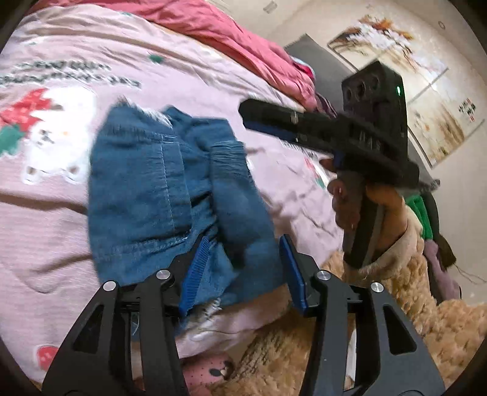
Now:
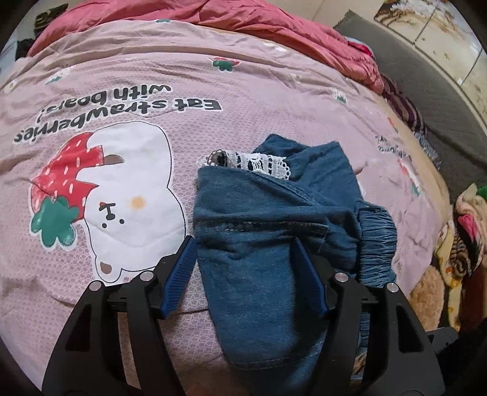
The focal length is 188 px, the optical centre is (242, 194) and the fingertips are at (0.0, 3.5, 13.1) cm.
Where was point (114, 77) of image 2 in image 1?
[74, 52]
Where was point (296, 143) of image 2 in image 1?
[189, 115]
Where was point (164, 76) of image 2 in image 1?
[109, 59]
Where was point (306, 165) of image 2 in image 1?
[189, 127]
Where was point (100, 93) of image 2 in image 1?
[62, 62]
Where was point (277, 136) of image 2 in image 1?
[172, 107]
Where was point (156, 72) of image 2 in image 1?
[104, 54]
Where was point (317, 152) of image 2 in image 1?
[201, 120]
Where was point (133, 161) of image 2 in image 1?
[70, 111]
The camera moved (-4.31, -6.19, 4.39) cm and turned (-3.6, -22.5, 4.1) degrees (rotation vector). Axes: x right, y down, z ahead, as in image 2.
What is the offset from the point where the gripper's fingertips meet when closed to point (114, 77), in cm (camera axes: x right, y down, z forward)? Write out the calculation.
Same point in image 1: (74, 52)
Lens distortion: too large to triangulate
Depth by eye: about 16.2 cm
Right of the camera: about -16.4 cm
Down from the camera: about -14.9 cm
From the fingertips = (right, down, depth) - fingertips = (-16.4, -14.9, 16.2) - (0.0, 3.5, 13.1) = (-16.4, -18.4, 3.1) cm
Between the fingers? no
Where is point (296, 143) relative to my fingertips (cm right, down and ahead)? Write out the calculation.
Same point in image 1: (189, 115)
Lens distortion: too large to triangulate
Depth by eye: about 18.3 cm
Right of the camera: about 5.5 cm
Down from the camera: about -5.2 cm
From the fingertips = (right, down, depth) - fingertips = (5.5, -5.2, 18.3) - (0.0, 3.5, 13.1) = (5.5, -8.7, 5.2) cm
Between the fingers? no
